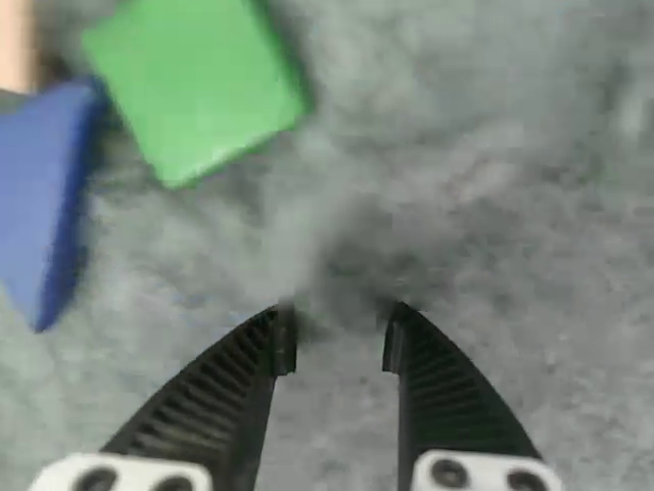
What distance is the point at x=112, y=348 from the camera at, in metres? Roughly 0.136 m from the viewpoint.
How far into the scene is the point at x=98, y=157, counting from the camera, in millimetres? About 111 mm.
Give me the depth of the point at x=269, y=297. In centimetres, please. I'd say 12.6 cm.
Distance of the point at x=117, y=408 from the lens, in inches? 5.8 in, roughly.
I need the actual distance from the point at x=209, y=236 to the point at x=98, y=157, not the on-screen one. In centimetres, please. approx 3.2 cm
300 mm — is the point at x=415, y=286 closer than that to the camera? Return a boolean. true
